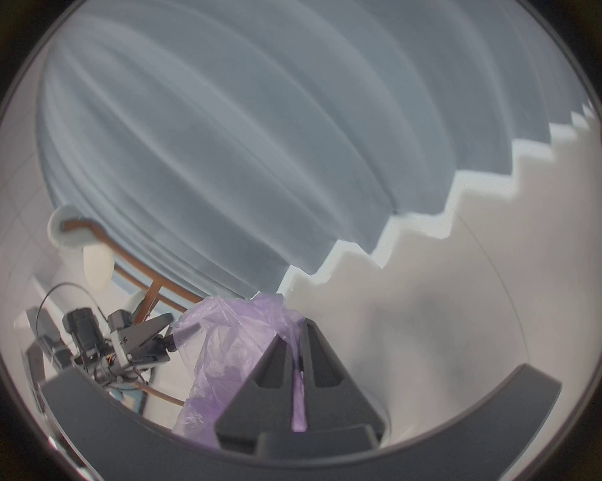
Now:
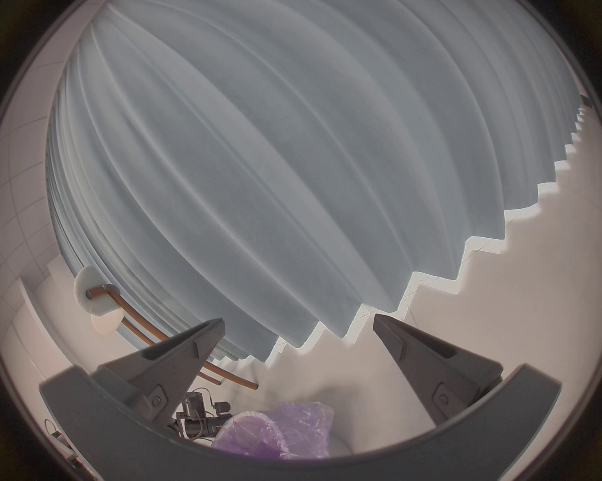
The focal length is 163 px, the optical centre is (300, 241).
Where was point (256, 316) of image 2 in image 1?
[257, 229]
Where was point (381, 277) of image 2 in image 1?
[426, 152]
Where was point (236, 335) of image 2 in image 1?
[237, 265]
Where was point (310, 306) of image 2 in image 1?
[328, 199]
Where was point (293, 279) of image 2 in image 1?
[303, 156]
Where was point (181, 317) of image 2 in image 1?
[178, 254]
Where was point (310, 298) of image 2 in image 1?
[328, 187]
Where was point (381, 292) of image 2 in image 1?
[426, 178]
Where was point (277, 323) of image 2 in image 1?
[285, 240]
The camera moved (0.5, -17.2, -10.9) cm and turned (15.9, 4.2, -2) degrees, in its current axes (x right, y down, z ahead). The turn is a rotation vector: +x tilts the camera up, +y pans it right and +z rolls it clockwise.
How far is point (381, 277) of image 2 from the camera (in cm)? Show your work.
Match in image 1: (426, 152)
Lens distortion: too large to triangulate
Estimated depth ≈ 37.7 cm
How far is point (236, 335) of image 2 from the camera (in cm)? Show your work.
Match in image 1: (237, 265)
Lens distortion: too large to triangulate
Estimated depth ≈ 57.4 cm
